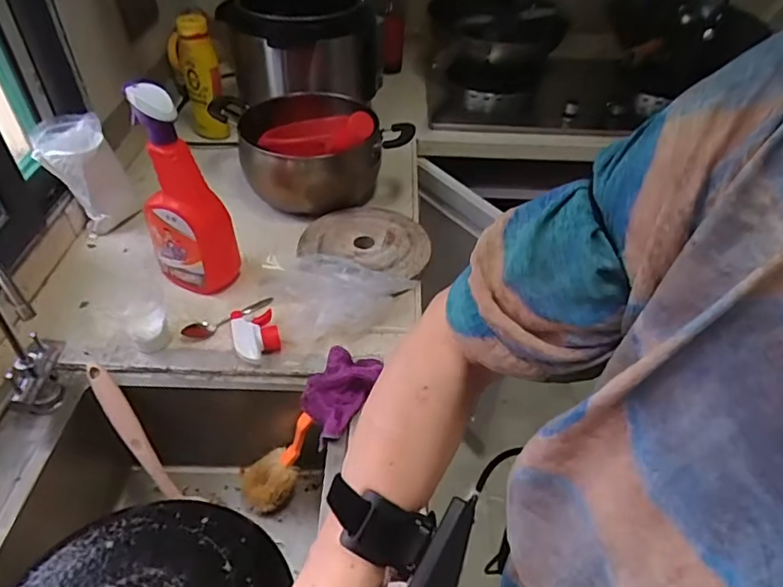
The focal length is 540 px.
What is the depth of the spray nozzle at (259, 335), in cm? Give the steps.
Opposite edges: (234, 313), (280, 349)
Physical span across the view ≈ 7.9 cm
Span in pixels = sqrt((280 - 234)^2 + (349 - 313)^2) = 58 px
Distance = focal length * physical span / span in pixels = 540 * 7.9 / 58 = 73.6 cm
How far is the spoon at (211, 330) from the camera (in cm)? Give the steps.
Opposite edges: (180, 333), (271, 302)
Physical span across the view ≈ 13.5 cm
Span in pixels = sqrt((271 - 180)^2 + (333 - 302)^2) = 96 px
Distance = focal length * physical span / span in pixels = 540 * 13.5 / 96 = 75.9 cm
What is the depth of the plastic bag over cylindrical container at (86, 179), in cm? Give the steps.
Opposite edges: (54, 117), (112, 230)
Physical span across the view ≈ 20.6 cm
Span in pixels = sqrt((112 - 54)^2 + (230 - 117)^2) = 127 px
Distance = focal length * physical span / span in pixels = 540 * 20.6 / 127 = 87.6 cm
